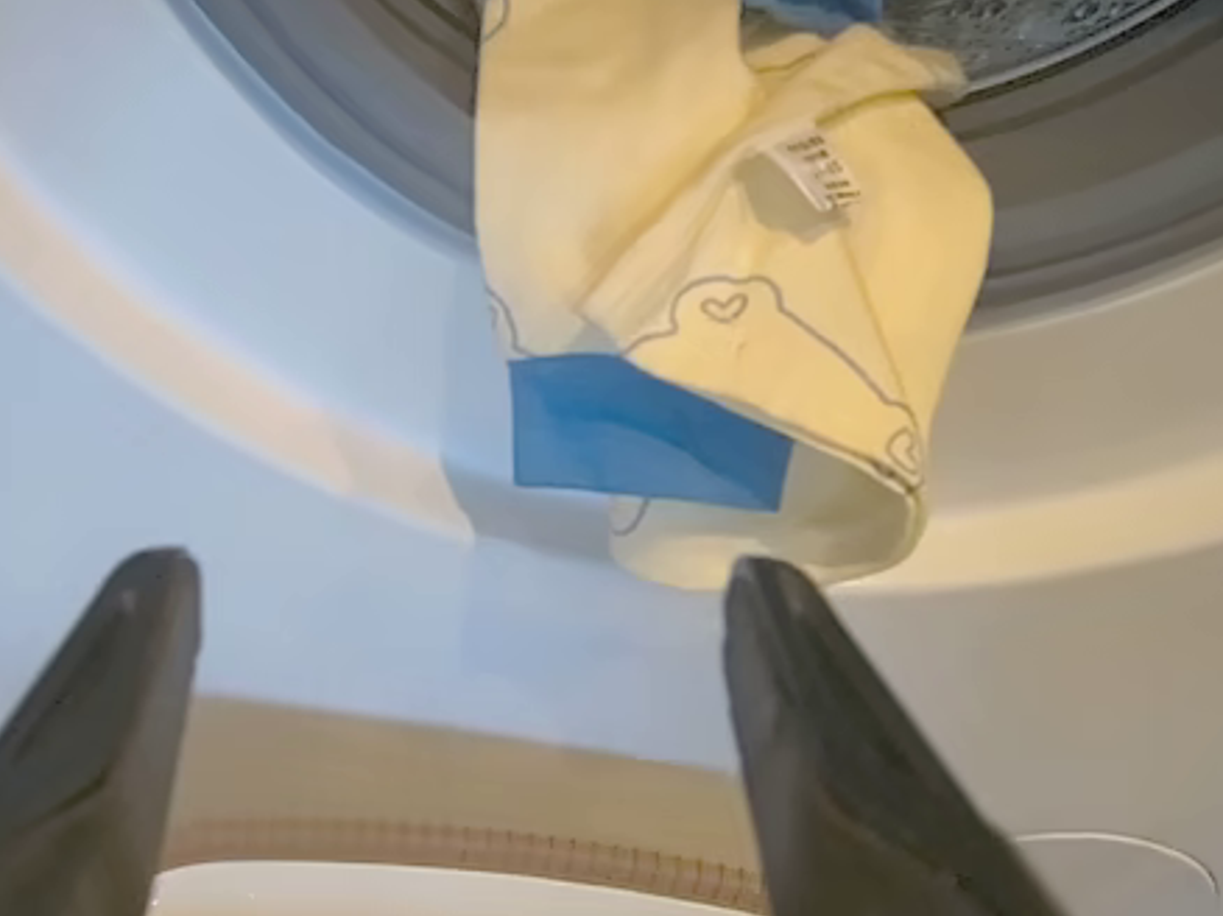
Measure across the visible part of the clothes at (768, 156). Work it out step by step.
Real size ~ 11.3 cm
Edge pixels: (474, 216), (942, 121)
Size in the image = sqrt((942 - 474)**2 + (216 - 121)**2) = 478 px
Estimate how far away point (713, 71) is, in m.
0.306
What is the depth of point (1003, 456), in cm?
35.5
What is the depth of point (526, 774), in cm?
43.9
